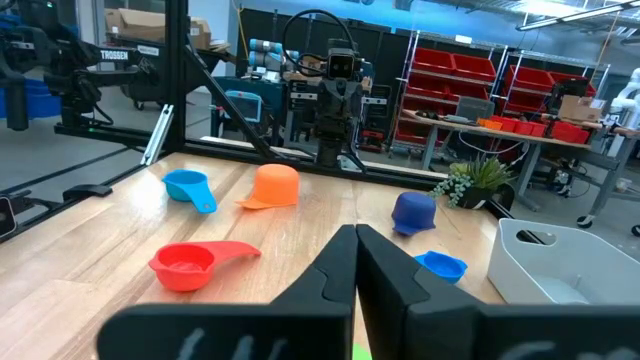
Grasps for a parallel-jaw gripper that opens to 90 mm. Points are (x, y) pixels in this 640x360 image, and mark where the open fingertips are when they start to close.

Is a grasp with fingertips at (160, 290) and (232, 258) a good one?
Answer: No

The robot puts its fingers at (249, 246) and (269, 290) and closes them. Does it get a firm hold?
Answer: No

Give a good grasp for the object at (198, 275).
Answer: [[142, 274], [209, 299]]

